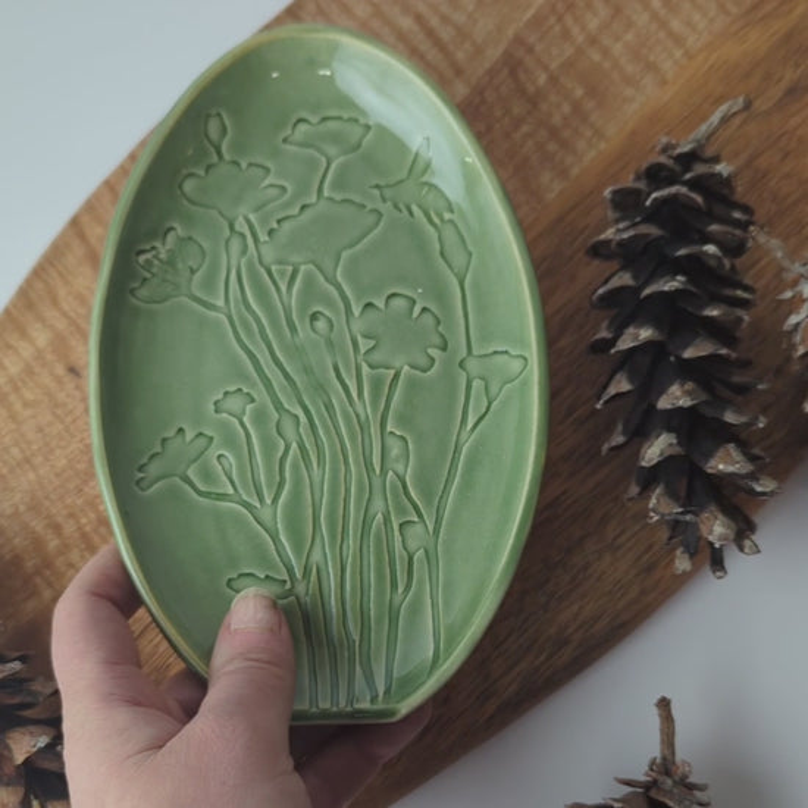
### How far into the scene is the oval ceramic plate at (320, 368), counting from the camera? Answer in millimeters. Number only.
434

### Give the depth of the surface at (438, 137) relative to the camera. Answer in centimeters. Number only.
43.5

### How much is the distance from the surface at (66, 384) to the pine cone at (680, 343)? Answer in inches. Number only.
7.4

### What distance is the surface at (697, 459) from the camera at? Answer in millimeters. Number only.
416

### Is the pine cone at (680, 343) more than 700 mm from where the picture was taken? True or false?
False.

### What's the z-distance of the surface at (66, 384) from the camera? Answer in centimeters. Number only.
45.9

